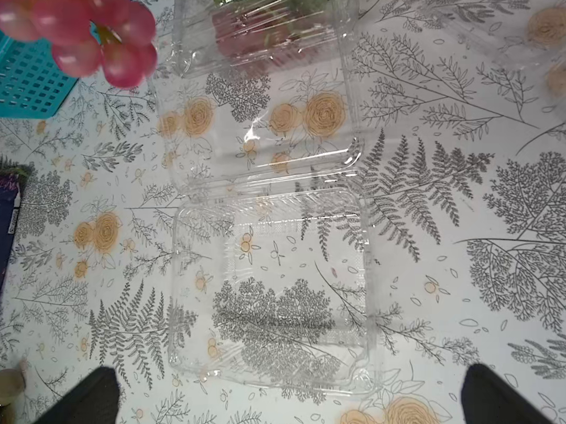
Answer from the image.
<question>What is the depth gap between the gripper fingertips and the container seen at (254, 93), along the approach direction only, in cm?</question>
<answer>29.4 centimeters</answer>
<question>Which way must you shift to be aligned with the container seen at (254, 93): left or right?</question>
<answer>left</answer>
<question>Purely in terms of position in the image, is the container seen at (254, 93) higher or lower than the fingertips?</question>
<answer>higher</answer>
